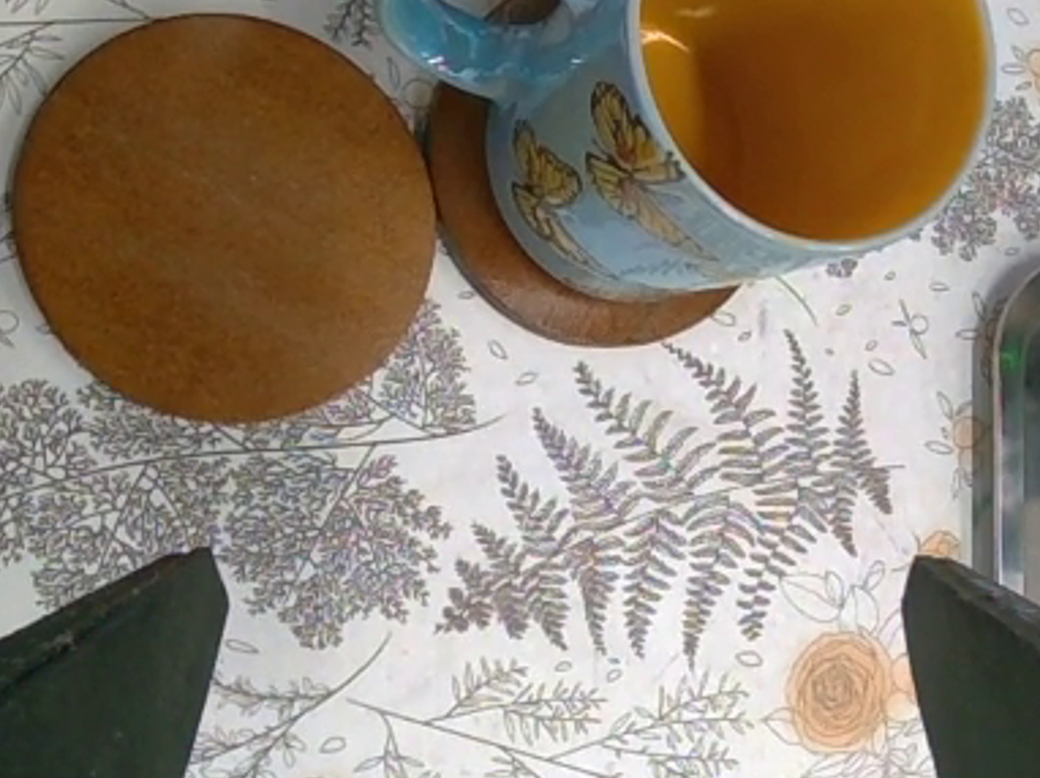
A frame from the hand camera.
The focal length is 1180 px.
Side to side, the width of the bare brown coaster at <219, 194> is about eleven centimetres.
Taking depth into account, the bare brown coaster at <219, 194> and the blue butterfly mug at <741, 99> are fifteen centimetres apart.
